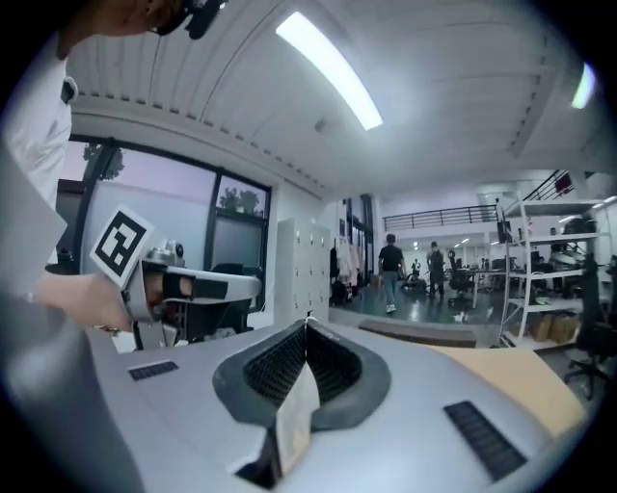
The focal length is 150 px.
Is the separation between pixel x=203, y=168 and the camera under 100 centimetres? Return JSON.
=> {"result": false}
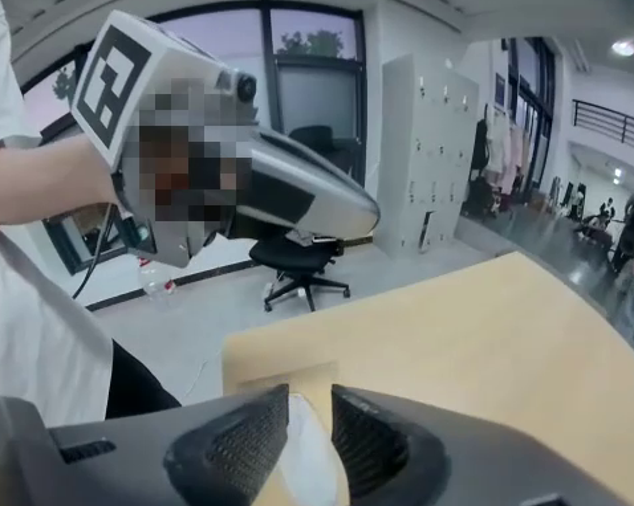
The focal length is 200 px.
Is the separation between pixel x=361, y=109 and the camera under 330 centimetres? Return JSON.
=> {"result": true}
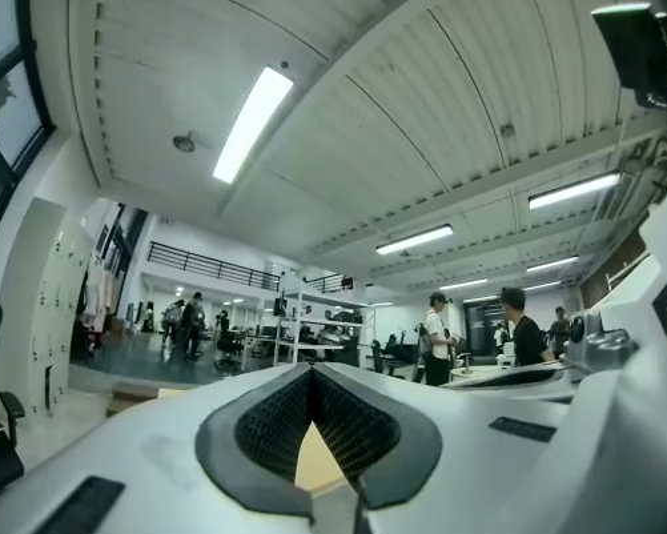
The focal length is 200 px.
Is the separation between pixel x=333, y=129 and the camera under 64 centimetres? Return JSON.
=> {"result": false}
